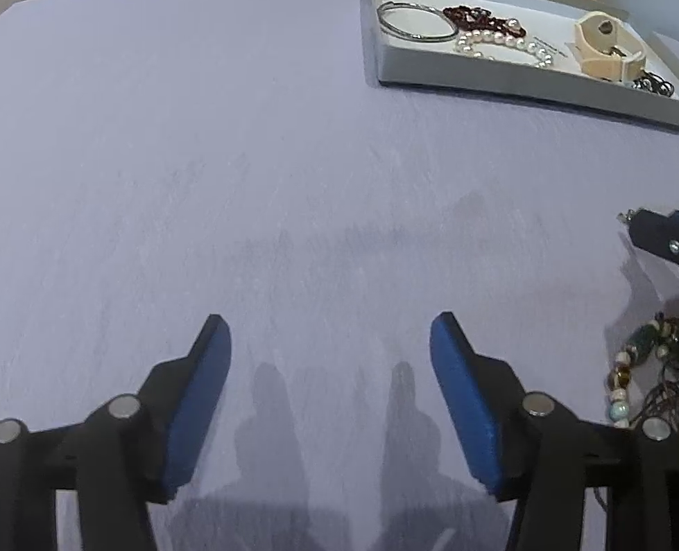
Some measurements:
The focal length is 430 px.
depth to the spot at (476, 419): 3.3 inches
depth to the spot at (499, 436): 2.9 inches
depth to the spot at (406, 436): 5.4 inches
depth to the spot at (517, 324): 6.3 inches
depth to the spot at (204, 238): 6.9 inches
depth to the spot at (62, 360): 5.6 inches
